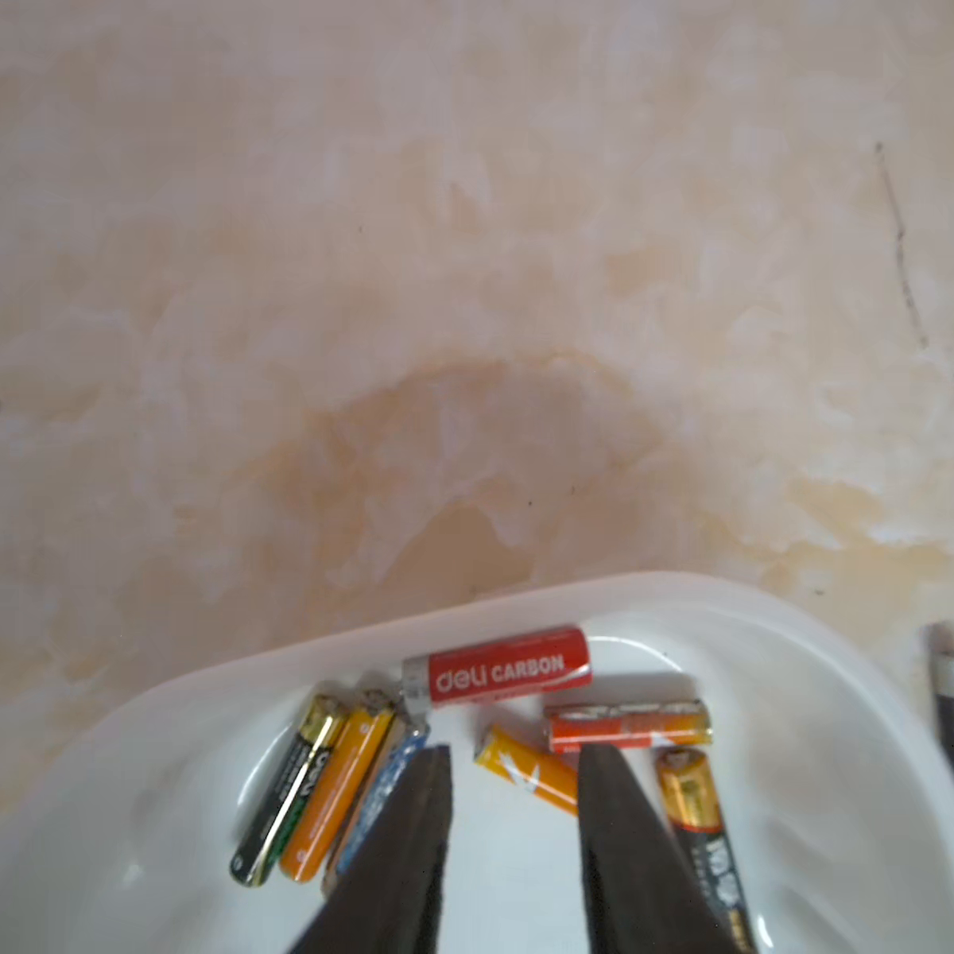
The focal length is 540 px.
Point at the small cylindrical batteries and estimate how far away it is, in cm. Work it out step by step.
Location: (500, 669)
Opposite edges: (402, 687), (589, 652)
Span in pixels = √((589 − 402)² + (687 − 652)²) = 190 px
Physical span ≈ 5.0 cm
Depth = focal length × physical span ÷ span in pixels = 540 × 5.0 ÷ 190 = 14.2 cm
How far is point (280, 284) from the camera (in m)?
0.168
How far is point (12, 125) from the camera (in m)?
0.173
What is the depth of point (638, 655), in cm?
15.1
